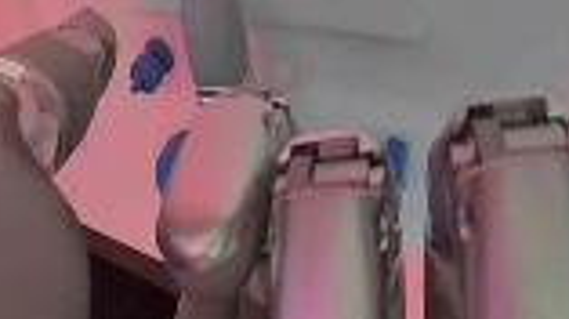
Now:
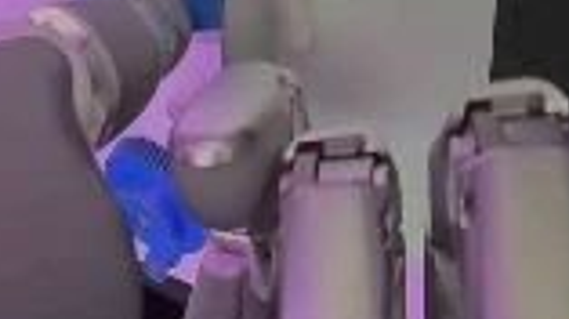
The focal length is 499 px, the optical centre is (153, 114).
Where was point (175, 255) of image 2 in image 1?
hidden
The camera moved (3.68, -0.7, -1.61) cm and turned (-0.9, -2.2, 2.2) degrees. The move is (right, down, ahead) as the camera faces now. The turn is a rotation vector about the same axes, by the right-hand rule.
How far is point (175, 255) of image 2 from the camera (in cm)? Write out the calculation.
In image 1: hidden, so can't triangulate
Estimated depth ≈ 26.0 cm
